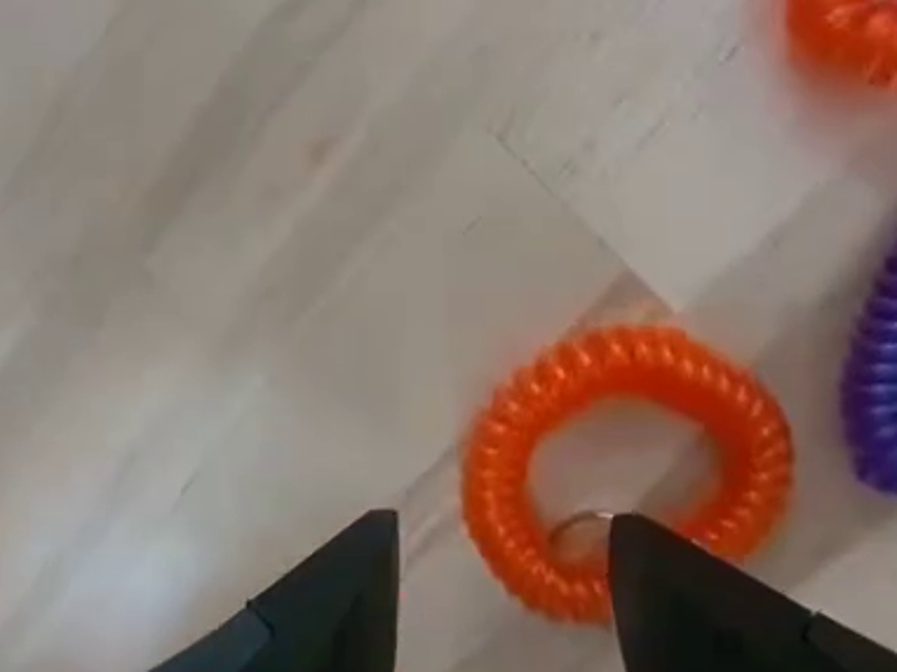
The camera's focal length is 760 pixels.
[request] How far is the fingertip position from the orange keychain at (x=632, y=360) in inches?
[reply] The gap is 1.5 inches.
